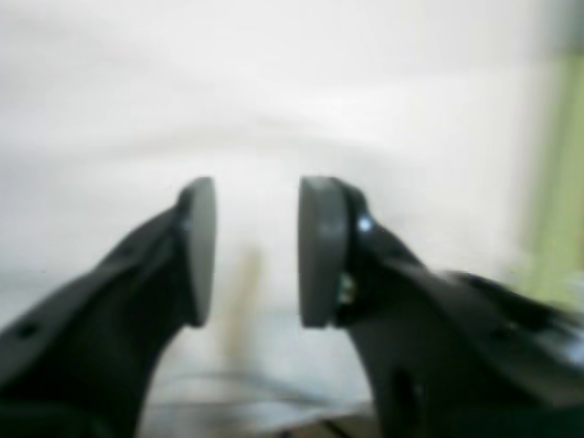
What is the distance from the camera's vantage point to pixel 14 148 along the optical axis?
0.459 feet

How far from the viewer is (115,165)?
167 mm

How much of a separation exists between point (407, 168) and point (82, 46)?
25.5 cm

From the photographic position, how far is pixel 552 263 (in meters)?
0.552

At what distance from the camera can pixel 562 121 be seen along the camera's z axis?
522 mm

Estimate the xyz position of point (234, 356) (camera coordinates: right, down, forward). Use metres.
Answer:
(-0.037, 0.088, 0.228)

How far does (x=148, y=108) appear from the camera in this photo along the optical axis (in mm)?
173

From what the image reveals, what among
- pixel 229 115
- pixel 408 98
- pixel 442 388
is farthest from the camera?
pixel 408 98

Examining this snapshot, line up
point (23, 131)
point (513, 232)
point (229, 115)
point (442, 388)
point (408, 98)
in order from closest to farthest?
point (442, 388) → point (23, 131) → point (229, 115) → point (408, 98) → point (513, 232)

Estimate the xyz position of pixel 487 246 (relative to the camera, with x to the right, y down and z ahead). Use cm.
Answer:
(22.4, 3.1, 43.3)

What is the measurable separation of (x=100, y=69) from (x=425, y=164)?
0.273 metres

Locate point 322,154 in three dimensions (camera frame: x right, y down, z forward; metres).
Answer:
(0.020, -0.044, 0.251)

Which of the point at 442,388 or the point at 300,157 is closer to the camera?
the point at 442,388

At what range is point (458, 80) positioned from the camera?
351 millimetres

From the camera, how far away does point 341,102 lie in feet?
0.842

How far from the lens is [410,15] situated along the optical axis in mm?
295

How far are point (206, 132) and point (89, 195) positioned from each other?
0.225ft

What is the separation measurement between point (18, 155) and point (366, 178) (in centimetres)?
22.3

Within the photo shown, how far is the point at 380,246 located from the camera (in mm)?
89

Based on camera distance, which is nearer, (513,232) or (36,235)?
(36,235)

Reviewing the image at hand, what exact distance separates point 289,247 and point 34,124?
158 mm

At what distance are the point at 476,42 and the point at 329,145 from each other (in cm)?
22.4
